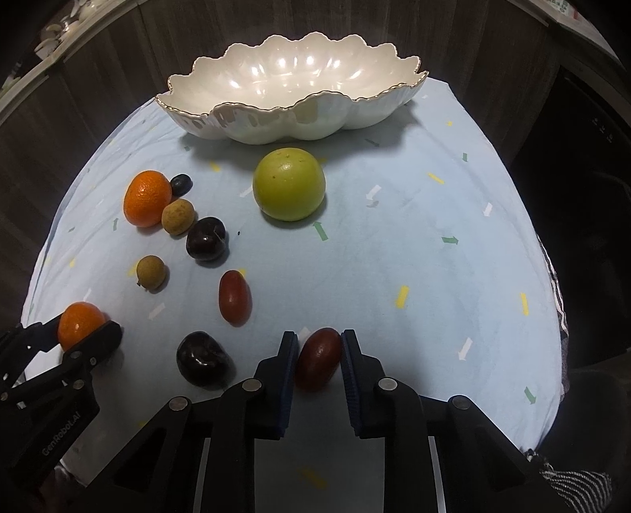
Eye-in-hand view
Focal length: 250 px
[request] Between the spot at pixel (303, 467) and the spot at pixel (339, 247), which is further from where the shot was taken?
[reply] the spot at pixel (339, 247)
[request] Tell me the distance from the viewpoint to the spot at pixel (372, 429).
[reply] roughly 2.3in
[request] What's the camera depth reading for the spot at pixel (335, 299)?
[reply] roughly 5.4in
